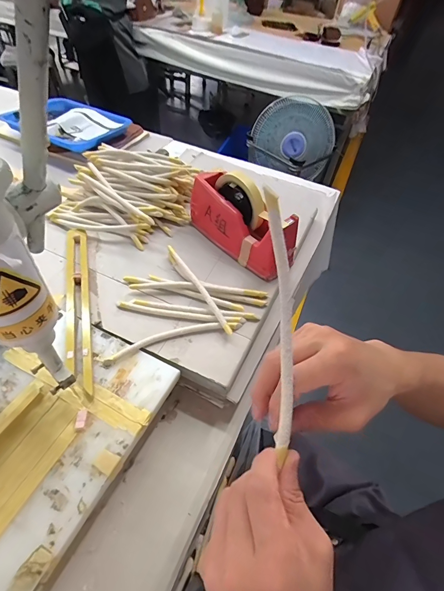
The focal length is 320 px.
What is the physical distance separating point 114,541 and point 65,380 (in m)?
0.181

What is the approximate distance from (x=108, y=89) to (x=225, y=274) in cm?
165.1

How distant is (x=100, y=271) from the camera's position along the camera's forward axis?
1.696ft

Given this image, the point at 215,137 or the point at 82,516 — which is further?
the point at 215,137

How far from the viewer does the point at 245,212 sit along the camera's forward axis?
20.58 inches

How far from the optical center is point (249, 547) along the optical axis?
19.3 cm

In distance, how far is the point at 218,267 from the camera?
0.546m

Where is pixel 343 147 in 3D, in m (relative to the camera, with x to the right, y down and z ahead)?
(0.674, -0.823, 1.805)

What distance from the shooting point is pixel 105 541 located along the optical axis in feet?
1.145

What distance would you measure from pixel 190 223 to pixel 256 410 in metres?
0.413

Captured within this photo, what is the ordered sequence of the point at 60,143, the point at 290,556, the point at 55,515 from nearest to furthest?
1. the point at 290,556
2. the point at 55,515
3. the point at 60,143

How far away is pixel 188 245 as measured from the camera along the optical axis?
0.567 metres

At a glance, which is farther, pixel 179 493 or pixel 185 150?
pixel 185 150

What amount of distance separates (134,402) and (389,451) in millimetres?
960

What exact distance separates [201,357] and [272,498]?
240 millimetres

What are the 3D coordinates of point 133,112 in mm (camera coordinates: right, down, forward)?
(-494, -1028, 1820)

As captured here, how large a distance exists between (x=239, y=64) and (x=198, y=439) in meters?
1.868

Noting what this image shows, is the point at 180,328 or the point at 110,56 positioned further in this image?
the point at 110,56

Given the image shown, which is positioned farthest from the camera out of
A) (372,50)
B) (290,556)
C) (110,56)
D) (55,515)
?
(372,50)

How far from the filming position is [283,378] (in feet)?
0.800

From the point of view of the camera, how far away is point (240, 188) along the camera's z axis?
1.627 feet

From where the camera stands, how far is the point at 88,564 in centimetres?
33.7

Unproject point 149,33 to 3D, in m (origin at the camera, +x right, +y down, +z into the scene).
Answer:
(-0.361, -1.315, 1.625)
